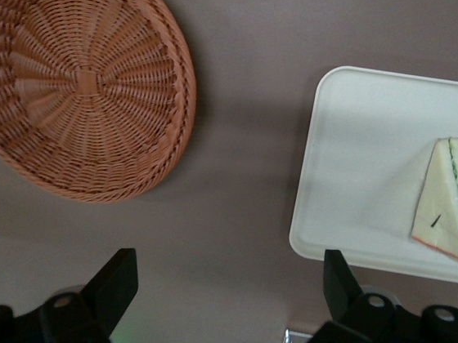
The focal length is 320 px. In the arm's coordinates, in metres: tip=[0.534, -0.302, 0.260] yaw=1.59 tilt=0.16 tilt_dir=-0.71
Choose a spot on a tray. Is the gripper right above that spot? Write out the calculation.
Tray: at (353, 187)
Spot straight below the gripper: (267, 135)
Offset right in the image ≈ 0.114 m
Offset up in the image ≈ -0.069 m
Image right, in the arm's axes = (cos(yaw), sin(yaw)) = (cos(1.59), sin(1.59)) = (-0.019, 1.000)
Image up, in the arm's axes = (-sin(yaw), cos(yaw)) = (-1.000, -0.019)
Move = offset right · image right + offset up · image up = 0.114 · (-0.019, 1.000) + (-0.069) · (-1.000, -0.019) = (0.067, 0.115) m
Goal = tip + move = (0.534, -0.302) + (0.067, 0.115) = (0.601, -0.187) m
Length of the move = √(0.067² + 0.115²) = 0.133 m
Lined up (within 0.02 m)? 0.133 ≥ 0.02, so no
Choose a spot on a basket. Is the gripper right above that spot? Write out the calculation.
Basket: at (83, 82)
Spot straight below the gripper: (267, 135)
Offset right in the image ≈ -0.234 m
Offset up in the image ≈ 0.070 m
Image right, in the arm's axes = (cos(yaw), sin(yaw)) = (cos(1.59), sin(1.59)) = (-0.019, 1.000)
Image up, in the arm's axes = (-sin(yaw), cos(yaw)) = (-1.000, -0.019)
Move = offset right · image right + offset up · image up = -0.234 · (-0.019, 1.000) + 0.070 · (-1.000, -0.019) = (-0.066, -0.235) m
Goal = tip + move = (0.534, -0.302) + (-0.066, -0.235) = (0.468, -0.537) m
Length of the move = √((-0.066)² + (-0.235)²) = 0.244 m
Lined up (within 0.02 m)? 0.244 ≥ 0.02, so no
